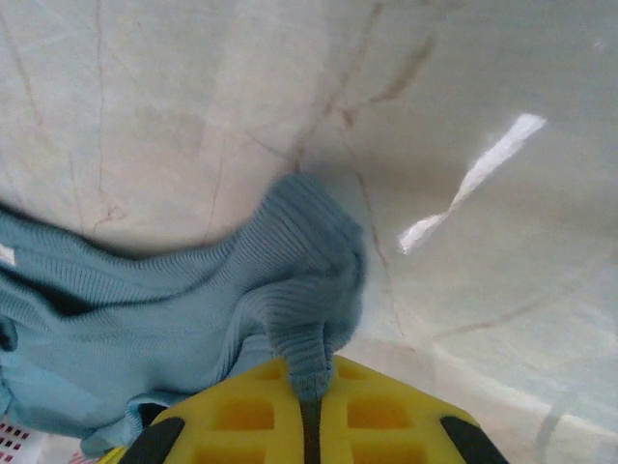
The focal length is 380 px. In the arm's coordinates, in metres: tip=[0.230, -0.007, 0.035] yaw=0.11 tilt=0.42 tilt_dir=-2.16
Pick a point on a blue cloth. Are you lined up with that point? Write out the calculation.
Blue cloth: at (108, 335)
Where the gripper would land: (335, 290)
Error right in the image ~ -0.101 m
Error up in the image ~ -0.060 m
Image right, in the arm's axes = (cos(yaw), sin(yaw)) = (cos(0.11), sin(0.11)) = (0.994, 0.110)
Image up, in the arm's axes = (-sin(yaw), cos(yaw)) = (-0.110, 0.994)
Move = error right * image right + error up * image up = -0.101 * (0.994, 0.110) + (-0.060) * (-0.110, 0.994) = (-0.094, -0.071) m
Goal = tip + move = (0.230, -0.007) + (-0.094, -0.071) = (0.136, -0.078) m
Length of the move = sqrt((-0.094)**2 + (-0.071)**2) = 0.118 m
Lined up (within 0.02 m)? 0.118 >= 0.02, so no
